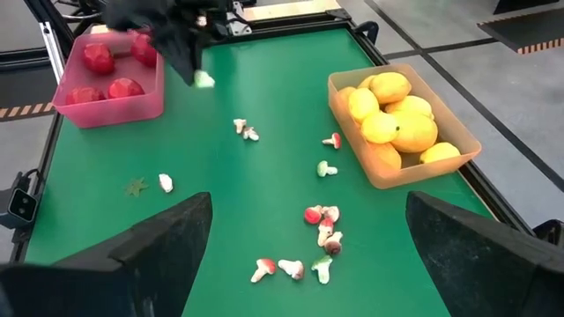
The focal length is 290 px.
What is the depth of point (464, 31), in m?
2.60
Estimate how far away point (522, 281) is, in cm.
6.0
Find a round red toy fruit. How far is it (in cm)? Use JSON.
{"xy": [124, 87], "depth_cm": 56.7}
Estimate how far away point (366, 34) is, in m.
0.80
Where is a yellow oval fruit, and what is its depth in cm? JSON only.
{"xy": [390, 86], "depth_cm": 53.0}
